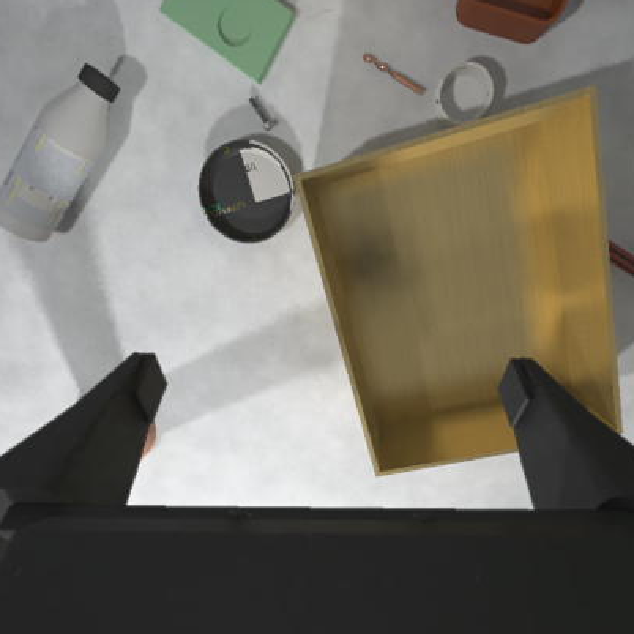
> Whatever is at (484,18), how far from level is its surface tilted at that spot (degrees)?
90°.
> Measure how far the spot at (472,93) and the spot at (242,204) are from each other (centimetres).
22.9 centimetres.
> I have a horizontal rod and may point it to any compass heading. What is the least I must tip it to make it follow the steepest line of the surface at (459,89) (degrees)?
0°.
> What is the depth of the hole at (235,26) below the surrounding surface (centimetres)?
0.3 centimetres.
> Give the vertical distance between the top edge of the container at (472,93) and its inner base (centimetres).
2.1 centimetres.
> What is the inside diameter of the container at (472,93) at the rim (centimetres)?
4.1 centimetres.
